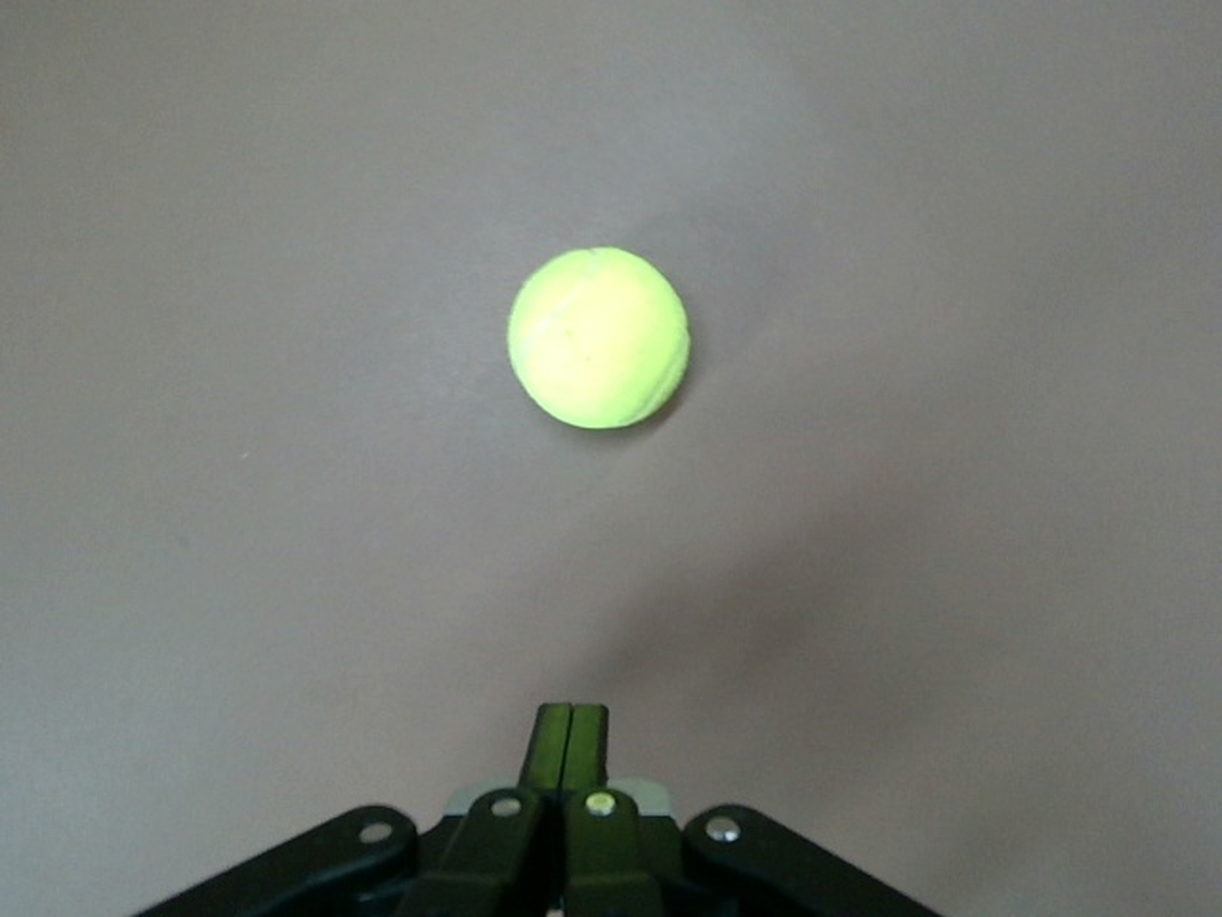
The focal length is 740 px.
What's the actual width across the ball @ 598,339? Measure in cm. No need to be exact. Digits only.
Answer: 7
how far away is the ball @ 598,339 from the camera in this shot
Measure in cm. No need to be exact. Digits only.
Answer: 26
